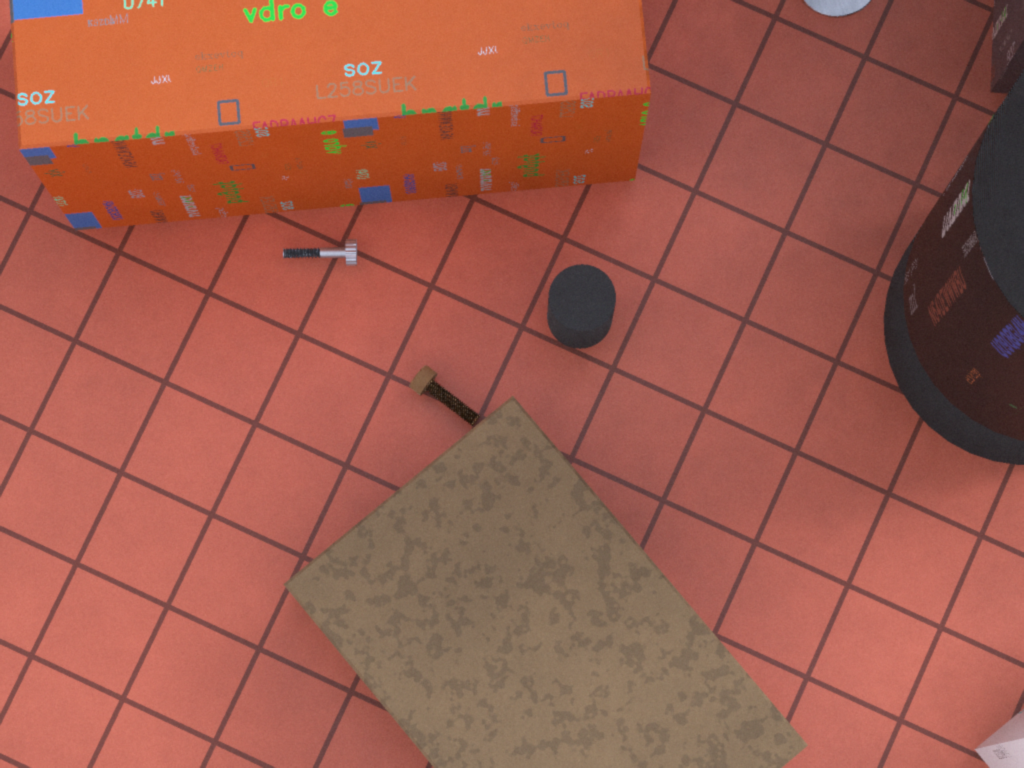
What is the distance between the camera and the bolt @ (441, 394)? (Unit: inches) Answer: 30 inches
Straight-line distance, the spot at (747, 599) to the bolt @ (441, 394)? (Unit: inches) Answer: 4 inches
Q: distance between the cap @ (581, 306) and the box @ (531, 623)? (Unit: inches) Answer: 3 inches
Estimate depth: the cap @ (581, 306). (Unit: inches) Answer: 29 inches
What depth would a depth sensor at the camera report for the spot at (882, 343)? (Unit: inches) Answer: 30 inches
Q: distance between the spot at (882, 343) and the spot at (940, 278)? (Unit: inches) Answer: 4 inches
